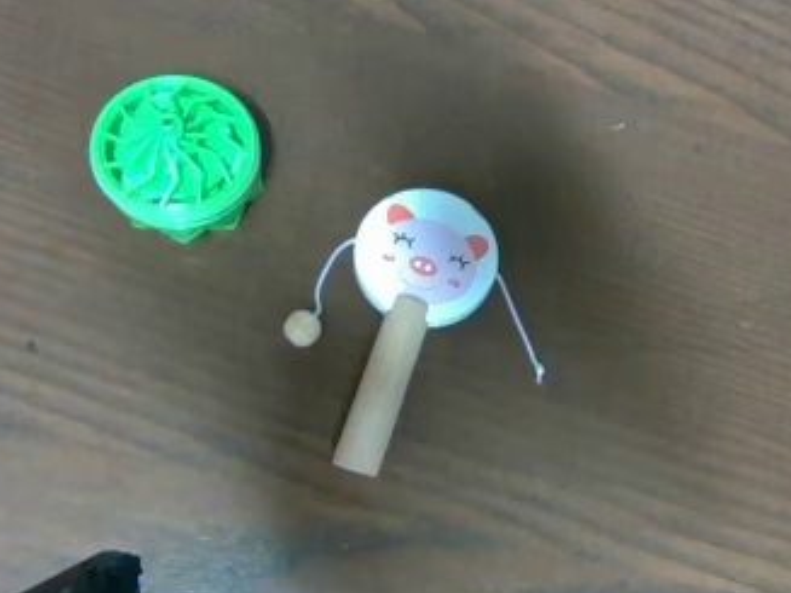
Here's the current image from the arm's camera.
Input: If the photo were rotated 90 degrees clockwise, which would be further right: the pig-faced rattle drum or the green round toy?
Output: the green round toy
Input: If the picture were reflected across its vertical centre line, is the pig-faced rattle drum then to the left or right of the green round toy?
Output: left
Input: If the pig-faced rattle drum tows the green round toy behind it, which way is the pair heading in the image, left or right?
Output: right
